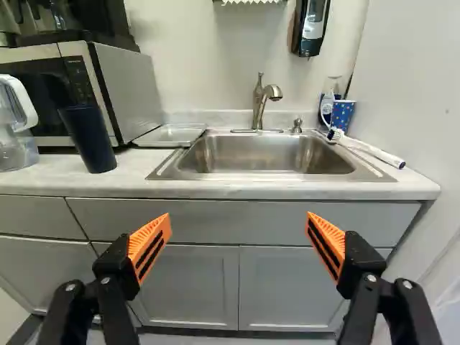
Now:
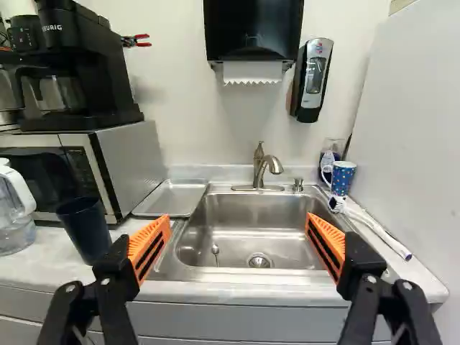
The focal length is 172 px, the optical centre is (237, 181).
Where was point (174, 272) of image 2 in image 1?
[177, 175]
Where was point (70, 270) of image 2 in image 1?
[74, 176]
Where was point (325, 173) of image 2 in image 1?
[324, 115]
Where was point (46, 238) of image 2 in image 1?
[48, 160]
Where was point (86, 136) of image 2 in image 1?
[85, 45]
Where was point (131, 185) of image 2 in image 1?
[130, 114]
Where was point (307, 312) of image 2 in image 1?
[304, 205]
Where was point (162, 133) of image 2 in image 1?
[159, 74]
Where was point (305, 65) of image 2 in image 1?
out of view
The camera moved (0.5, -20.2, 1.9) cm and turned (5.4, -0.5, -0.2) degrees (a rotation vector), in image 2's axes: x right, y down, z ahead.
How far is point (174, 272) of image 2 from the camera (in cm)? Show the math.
Same point in image 1: (177, 175)
Lens distortion: small
Corrected for the turn = (177, 175) rotated by (-5.4, 0.5, 0.2) degrees = (179, 191)
Disparity in y = 191 − 272 = -81 px
Pixels from centre = 191 − 181 = 10 px
Depth = (focal length × move down − pixels from centre × move ahead) ÷ disparity = (172 × (-20.2) − 10 × 1.9) ÷ (-81) = (-3474.4 − 19) ÷ (-81) = -3493.4 ÷ (-81) = 43.1 cm
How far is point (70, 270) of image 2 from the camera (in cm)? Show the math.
Same point in image 1: (74, 176)
Lens distortion: small
Corrected for the turn = (74, 176) rotated by (-5.4, 0.5, 0.2) degrees = (77, 192)
Disparity in y = 192 − 270 = -78 px
Pixels from centre = 192 − 181 = 11 px
Depth = (focal length × move down − pixels from centre × move ahead) ÷ disparity = (172 × (-20.2) − 11 × 1.9) ÷ (-78) = (-3474.4 − 20.9) ÷ (-78) = -3495.3 ÷ (-78) = 44.8 cm
